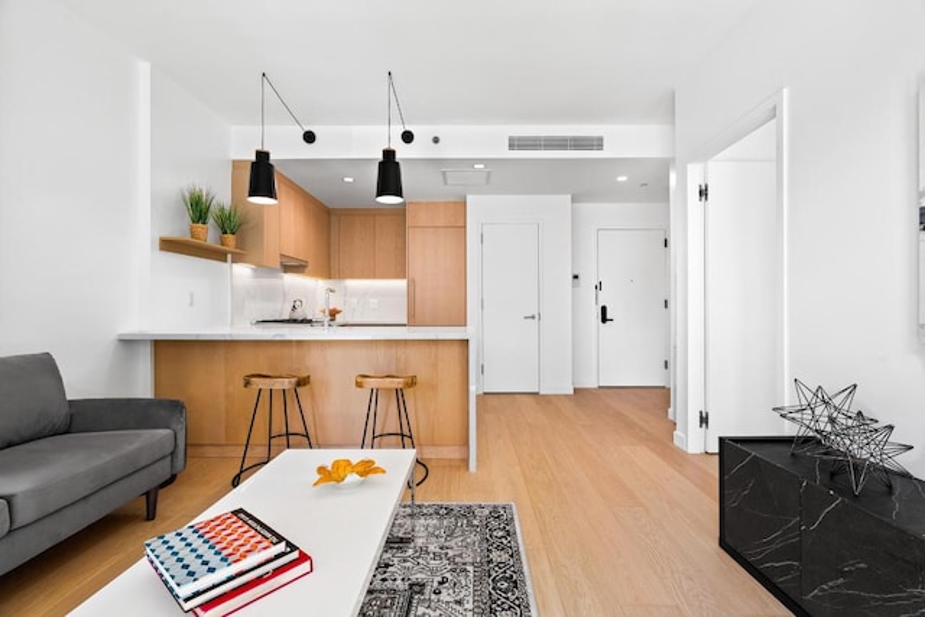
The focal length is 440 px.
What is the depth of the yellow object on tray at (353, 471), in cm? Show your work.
Opposite edges: (315, 475), (384, 468)
Real size ≈ 25.3 cm
Size in the image = √((384 - 315)² + (475 - 468)²) = 69 px
Depth = focal length · real size / size in the image = 440 · 25.3 / 69 = 161.3 cm
